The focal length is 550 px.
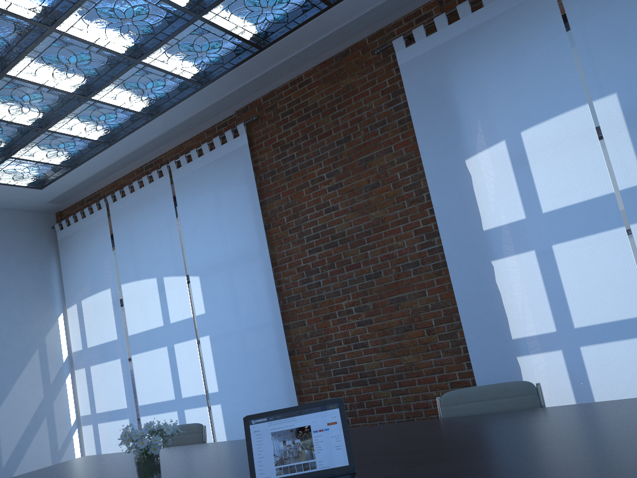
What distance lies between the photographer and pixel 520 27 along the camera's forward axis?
423 centimetres

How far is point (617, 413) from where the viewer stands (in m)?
2.13

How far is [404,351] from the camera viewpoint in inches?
190

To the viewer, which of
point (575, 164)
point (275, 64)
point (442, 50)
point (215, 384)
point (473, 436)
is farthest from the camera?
point (215, 384)

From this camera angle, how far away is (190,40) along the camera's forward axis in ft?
15.2

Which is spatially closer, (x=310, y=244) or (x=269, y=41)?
(x=269, y=41)

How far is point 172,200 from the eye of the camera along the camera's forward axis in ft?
21.3

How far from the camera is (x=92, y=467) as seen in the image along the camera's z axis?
3.78 meters

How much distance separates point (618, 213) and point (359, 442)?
8.30 feet

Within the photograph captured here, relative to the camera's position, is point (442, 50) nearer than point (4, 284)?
Yes

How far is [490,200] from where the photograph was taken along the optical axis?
4.34m

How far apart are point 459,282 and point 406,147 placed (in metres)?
1.29

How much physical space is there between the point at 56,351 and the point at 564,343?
6482 millimetres

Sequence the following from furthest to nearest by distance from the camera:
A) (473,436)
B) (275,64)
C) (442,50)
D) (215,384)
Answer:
(215,384) → (275,64) → (442,50) → (473,436)

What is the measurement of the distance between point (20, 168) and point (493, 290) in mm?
5418

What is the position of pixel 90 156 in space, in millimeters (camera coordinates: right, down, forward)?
(-2665, -1221, 6443)

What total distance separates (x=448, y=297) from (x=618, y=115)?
5.98 ft

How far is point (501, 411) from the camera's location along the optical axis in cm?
284

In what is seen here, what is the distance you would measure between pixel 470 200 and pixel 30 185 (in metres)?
5.49

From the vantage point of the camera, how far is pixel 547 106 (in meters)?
4.11

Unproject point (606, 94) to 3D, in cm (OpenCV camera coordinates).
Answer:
(203, -117, 389)

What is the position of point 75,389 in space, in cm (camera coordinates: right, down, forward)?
(-337, 179, 764)
